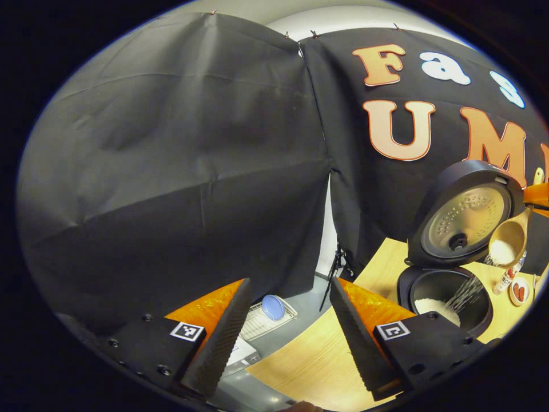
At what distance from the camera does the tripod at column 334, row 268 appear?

Approximately 1177mm.

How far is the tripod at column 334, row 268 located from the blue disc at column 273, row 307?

Approximately 533mm.

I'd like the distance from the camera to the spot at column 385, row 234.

Approximately 808mm.

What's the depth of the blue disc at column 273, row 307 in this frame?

Approximately 1030mm.

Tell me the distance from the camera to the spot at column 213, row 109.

Approximately 452mm.

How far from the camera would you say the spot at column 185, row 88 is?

Approximately 373mm.

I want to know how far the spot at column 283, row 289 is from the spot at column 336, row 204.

Approximately 762mm.

